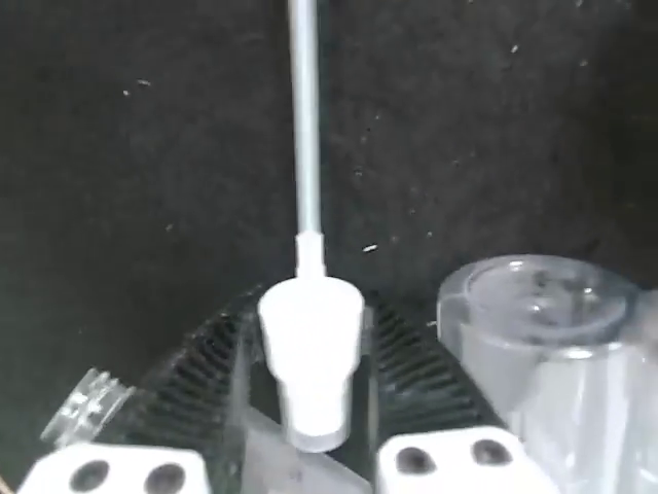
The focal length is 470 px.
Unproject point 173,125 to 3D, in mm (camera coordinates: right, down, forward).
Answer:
(-34, -26, 106)

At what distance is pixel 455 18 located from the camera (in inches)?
3.80

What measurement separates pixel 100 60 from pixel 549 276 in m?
0.115

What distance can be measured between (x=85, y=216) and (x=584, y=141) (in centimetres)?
11.8

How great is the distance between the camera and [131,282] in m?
0.121

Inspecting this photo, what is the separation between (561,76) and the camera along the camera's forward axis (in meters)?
0.100

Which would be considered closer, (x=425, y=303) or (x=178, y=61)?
(x=178, y=61)

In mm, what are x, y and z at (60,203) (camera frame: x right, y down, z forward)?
(-64, -9, 113)

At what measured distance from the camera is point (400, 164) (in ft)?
0.355

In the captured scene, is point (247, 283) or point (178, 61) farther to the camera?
point (247, 283)

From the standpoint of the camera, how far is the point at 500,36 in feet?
0.320

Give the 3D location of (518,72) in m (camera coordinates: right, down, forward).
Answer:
(0.042, -0.036, 0.100)

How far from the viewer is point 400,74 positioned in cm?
10.1

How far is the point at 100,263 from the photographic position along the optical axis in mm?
119

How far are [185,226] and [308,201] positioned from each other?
0.032 meters

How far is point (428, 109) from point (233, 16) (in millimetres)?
46

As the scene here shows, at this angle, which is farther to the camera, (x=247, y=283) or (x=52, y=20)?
(x=247, y=283)

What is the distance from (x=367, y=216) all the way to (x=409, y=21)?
4.3cm

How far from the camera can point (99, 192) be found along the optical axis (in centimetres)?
11.2

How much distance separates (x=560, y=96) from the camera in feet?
0.334
